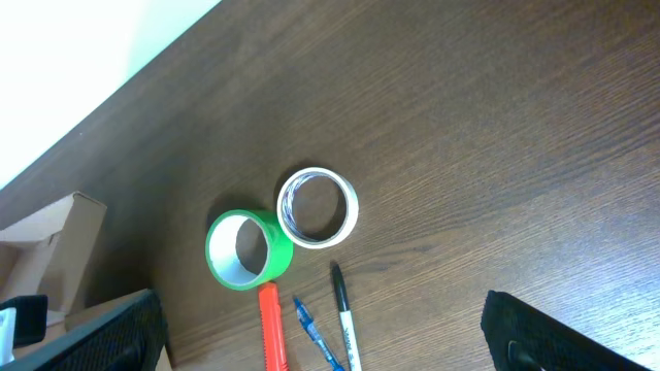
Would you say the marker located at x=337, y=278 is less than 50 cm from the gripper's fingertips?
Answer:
yep
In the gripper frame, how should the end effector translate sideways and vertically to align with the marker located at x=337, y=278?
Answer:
right by 1.0 cm; down by 18.1 cm
